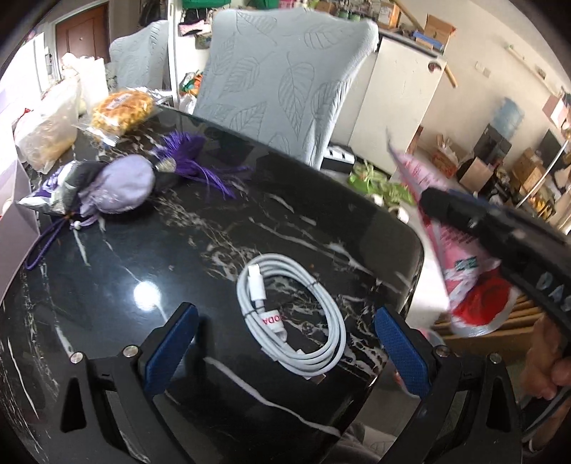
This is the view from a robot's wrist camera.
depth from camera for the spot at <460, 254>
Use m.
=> 0.093
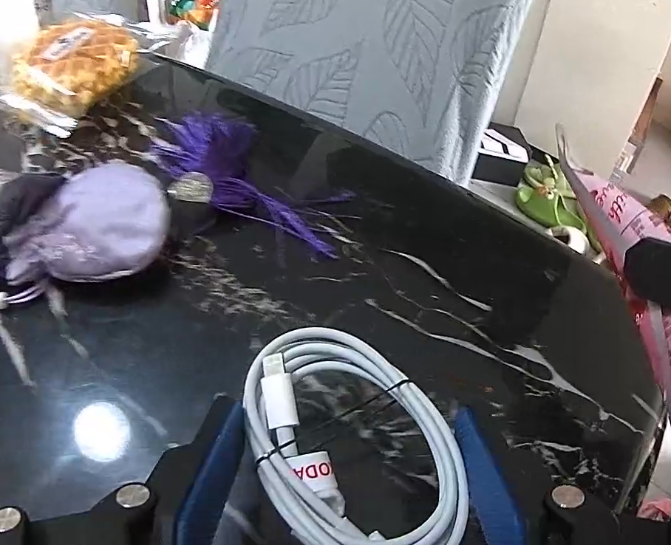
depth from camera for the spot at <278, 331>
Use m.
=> 0.171
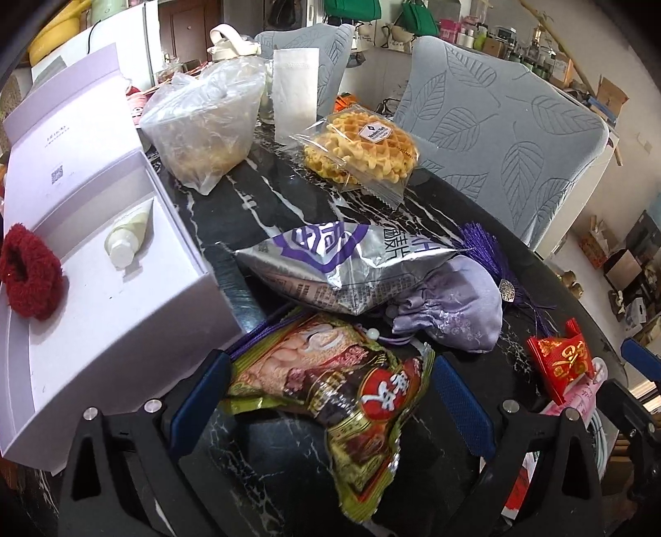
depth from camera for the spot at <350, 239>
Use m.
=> 0.128
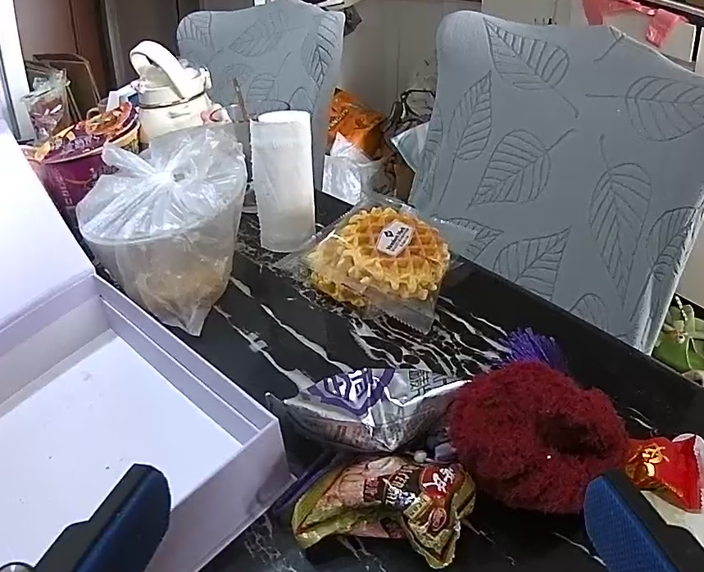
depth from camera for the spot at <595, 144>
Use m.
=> 0.567
